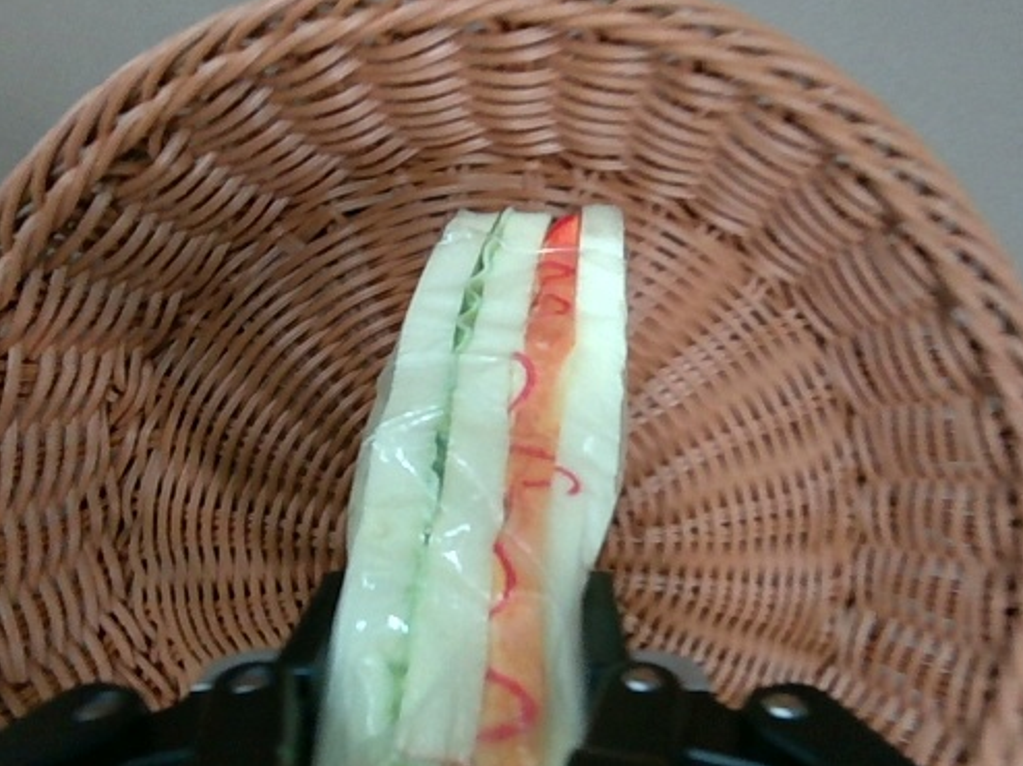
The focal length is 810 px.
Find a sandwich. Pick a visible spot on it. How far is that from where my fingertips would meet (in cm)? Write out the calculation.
Where the fingertips would meet: at (472, 611), depth ≈ 16.3 cm
Sandwich: at (495, 448), depth ≈ 15.4 cm
Ahead = object depth − fingertip depth = 15.4 − 16.3 = -0.9 cm
Right of the fingertips ≈ 0.5 cm
Down from the fingertips ≈ -3.4 cm
Straight-line distance = √(ahead² + right² + down²) = √((-0.9)² + 0.5² + (-3.4)²) = 3.6 cm
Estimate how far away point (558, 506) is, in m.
0.150
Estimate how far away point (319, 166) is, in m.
0.217
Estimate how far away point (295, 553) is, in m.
0.242
